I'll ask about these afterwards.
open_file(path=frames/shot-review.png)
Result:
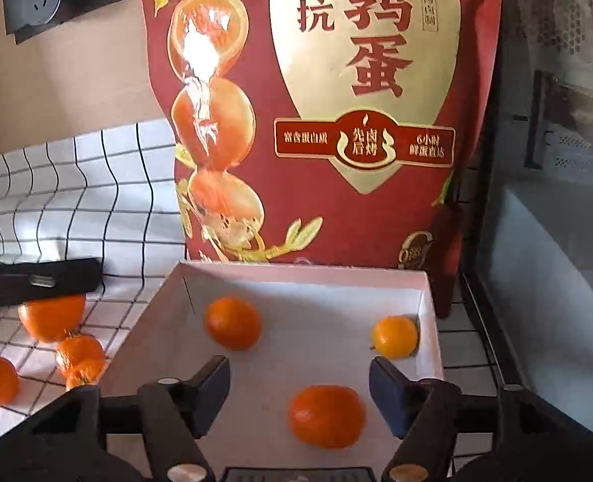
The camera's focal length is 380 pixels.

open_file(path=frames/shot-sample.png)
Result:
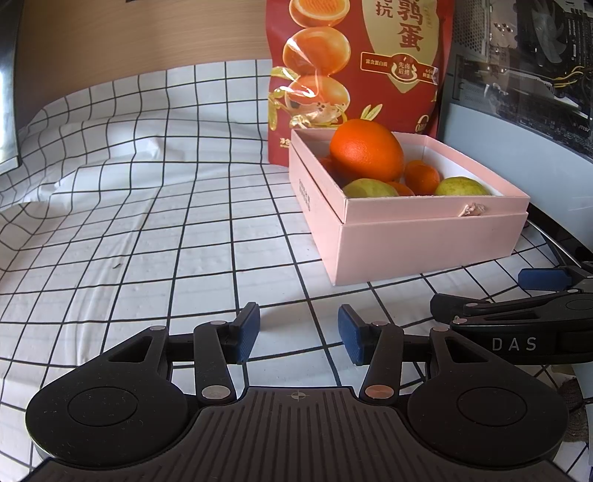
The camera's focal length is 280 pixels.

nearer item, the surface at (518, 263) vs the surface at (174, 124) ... surface at (518, 263)
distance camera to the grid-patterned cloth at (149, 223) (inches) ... 10
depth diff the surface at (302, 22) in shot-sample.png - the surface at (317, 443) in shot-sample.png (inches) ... 9
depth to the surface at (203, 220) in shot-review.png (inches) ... 13
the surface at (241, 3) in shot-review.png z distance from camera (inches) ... 8
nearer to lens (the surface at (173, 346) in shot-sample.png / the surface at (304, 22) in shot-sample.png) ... surface at (173, 346) in shot-sample.png
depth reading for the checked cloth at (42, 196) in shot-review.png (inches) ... 16
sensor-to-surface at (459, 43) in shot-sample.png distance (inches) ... 12
